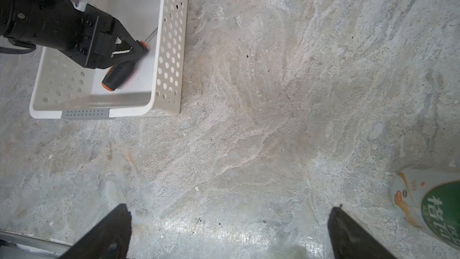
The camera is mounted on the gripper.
Query: Still short of the green drink can located at 457,203 after the jaws advance 7.4 centimetres straight ahead?
Result: No
Query: In this picture, how far from the camera is the screwdriver located at 119,72? Answer in centimeters. Number only.
Result: 33.1
Query: left/right distance from the fingertips to the screwdriver located at 119,72
Answer in centimeters.
Result: 20.1 left
Query: Looking at the image, how far left or right of the fingertips is the green drink can located at 457,203? Answer in centimeters.
Result: 16.4 right
